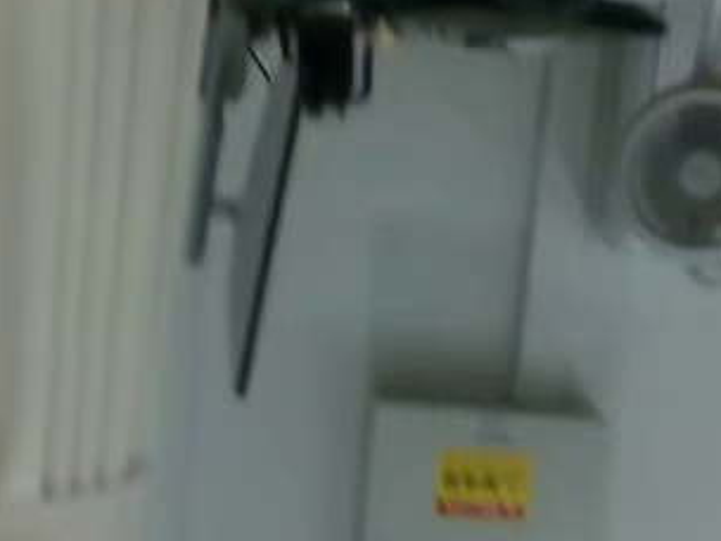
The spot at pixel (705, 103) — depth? 288.6 cm
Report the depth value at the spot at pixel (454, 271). 317.7 cm
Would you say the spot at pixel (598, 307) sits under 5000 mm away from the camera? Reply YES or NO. YES
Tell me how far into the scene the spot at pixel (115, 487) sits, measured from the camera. 92.5 cm
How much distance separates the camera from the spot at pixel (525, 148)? 314.4 cm
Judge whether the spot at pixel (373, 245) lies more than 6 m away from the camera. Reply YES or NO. NO
